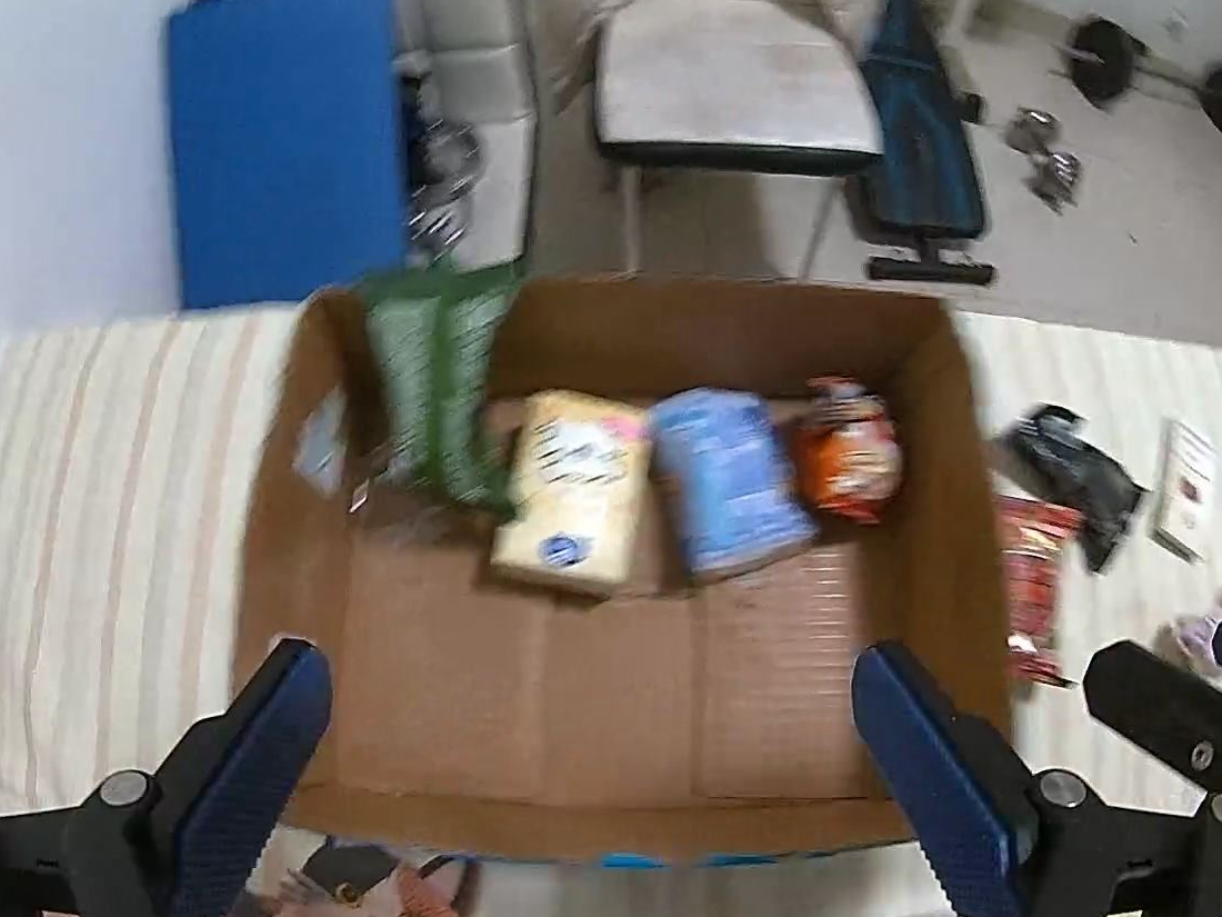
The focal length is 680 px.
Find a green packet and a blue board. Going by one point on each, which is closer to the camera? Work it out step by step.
Green packet: pixel (431, 324), depth ≈ 30.1 cm
Blue board: pixel (283, 88), depth ≈ 66.3 cm
Depths: 30.1 < 66.3
Answer: green packet
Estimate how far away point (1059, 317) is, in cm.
124.4
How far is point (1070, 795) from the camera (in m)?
0.065
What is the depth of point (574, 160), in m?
1.384
